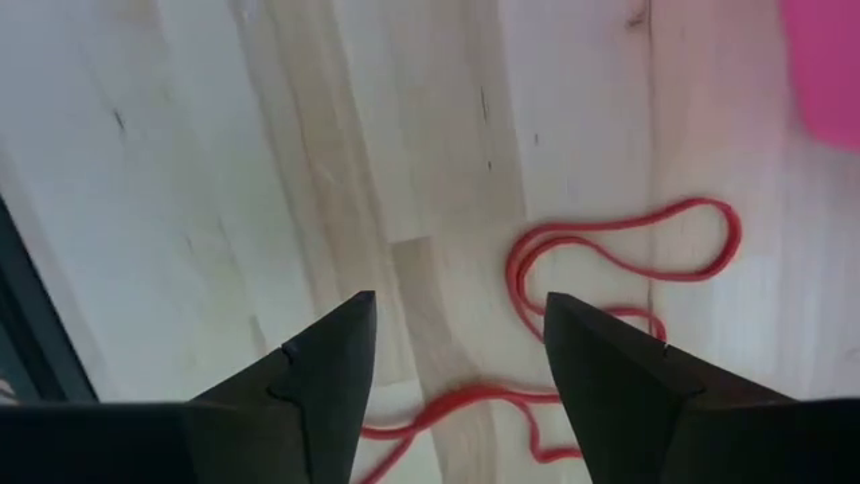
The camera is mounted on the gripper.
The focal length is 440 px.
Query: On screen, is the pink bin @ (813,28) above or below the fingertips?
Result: above
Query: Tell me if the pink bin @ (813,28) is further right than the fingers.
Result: yes
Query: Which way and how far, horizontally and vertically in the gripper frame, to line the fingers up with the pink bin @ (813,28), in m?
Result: right by 0.107 meters, up by 0.070 meters
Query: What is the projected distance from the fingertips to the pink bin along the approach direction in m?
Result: 0.052 meters
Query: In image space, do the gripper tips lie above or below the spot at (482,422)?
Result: above
